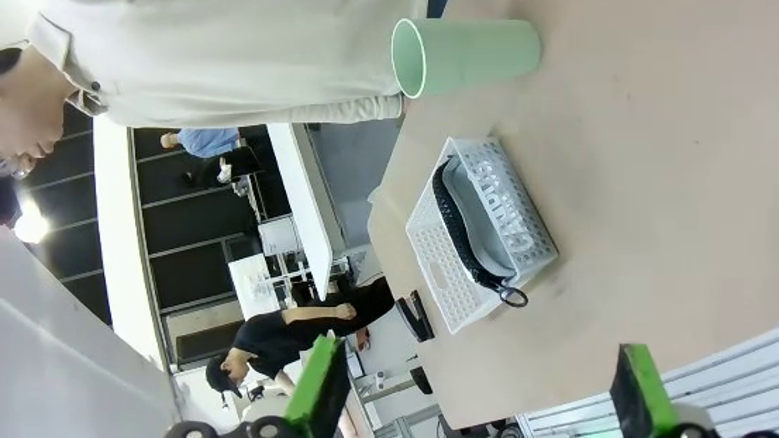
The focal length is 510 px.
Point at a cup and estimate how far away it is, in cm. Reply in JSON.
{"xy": [440, 55], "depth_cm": 47.0}
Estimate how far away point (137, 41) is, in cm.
61.5
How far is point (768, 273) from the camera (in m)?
0.366
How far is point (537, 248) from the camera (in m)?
0.583
